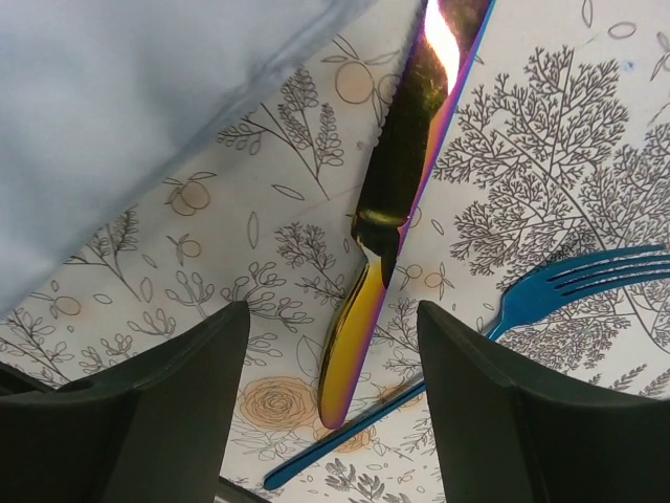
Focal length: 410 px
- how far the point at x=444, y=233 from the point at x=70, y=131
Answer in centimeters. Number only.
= 12.0
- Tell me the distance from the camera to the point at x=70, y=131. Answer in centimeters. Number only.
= 11.6
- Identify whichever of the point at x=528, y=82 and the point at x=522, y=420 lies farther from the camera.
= point at x=528, y=82
